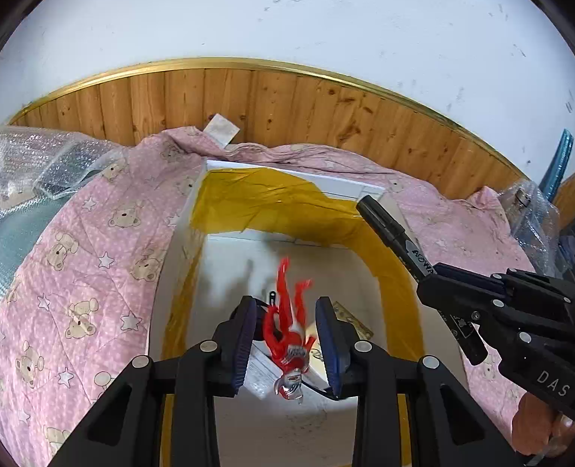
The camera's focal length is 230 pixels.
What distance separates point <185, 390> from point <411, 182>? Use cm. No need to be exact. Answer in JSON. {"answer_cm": 60}
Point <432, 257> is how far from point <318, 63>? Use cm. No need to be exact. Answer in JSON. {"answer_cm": 44}
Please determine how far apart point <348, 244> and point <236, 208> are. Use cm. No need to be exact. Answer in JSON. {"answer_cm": 17}
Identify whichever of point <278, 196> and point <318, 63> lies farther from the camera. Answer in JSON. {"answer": "point <318, 63>"}
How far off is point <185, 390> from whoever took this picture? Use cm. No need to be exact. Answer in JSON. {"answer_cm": 5}
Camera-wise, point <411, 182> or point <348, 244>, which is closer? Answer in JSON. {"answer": "point <348, 244>"}
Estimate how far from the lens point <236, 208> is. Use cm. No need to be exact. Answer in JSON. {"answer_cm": 28}
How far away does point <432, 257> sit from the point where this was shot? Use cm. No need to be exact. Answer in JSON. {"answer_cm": 39}
